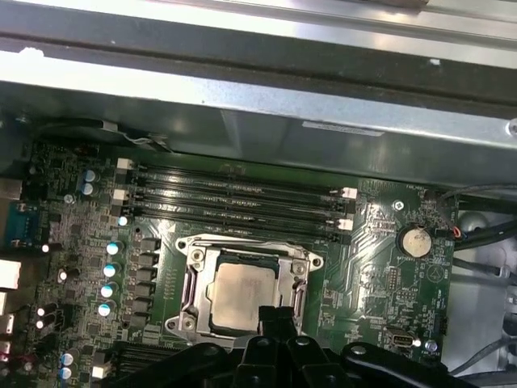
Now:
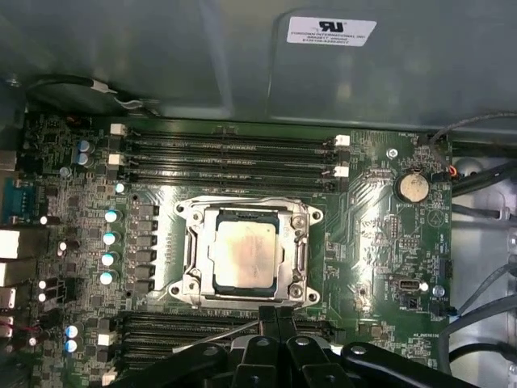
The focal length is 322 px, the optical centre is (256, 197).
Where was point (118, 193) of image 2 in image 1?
[121, 225]
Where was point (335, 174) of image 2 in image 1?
[339, 226]
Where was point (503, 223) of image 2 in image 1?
[503, 280]
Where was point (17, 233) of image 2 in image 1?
[18, 263]
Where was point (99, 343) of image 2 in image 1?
[93, 374]
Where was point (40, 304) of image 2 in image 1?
[38, 329]
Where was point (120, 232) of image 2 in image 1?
[121, 263]
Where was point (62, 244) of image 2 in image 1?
[63, 273]
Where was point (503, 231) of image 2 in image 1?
[502, 288]
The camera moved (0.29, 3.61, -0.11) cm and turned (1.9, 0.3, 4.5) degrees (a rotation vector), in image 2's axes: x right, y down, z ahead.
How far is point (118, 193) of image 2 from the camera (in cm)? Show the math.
Same point in image 1: (121, 225)
Lens distortion: small
Corrected for the turn = (121, 225) rotated by (-1.9, -0.3, -4.5) degrees = (122, 247)
Parallax in y = 247 - 193 = 54 px
Pixels from centre = 247 - 197 = 50 px
Depth = (focal length × move down - pixels from centre × move ahead) / parallax = (322 × 3.61 - 50 × (-0.11)) / 54 = (1162.42 - (-5.5)) / 54 = 1167.92 / 54 = 21.6 cm
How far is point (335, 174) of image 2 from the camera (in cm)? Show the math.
Same point in image 1: (339, 226)
Lens distortion: small
Corrected for the turn = (339, 226) rotated by (-1.9, -0.3, -4.5) degrees = (340, 230)
Parallax in y = 230 - 174 = 56 px
Pixels from centre = 230 - 197 = 33 px
Depth = (focal length × move down - pixels from centre × move ahead) / parallax = (322 × 3.61 - 33 × (-0.11)) / 56 = (1162.42 - (-3.63)) / 56 = 1166.05 / 56 = 20.8 cm
